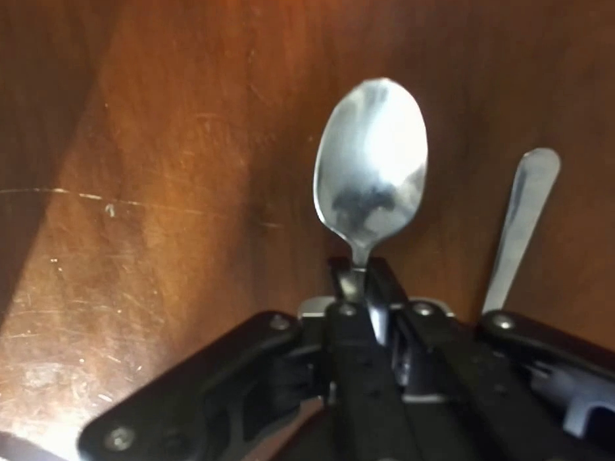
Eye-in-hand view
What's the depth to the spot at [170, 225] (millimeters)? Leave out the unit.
178
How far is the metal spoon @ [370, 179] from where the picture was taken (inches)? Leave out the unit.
6.1
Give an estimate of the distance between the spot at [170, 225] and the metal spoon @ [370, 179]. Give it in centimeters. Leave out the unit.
7.6
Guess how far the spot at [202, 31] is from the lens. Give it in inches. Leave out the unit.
6.2
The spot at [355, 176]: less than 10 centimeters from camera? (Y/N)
N
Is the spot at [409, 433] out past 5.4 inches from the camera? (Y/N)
N
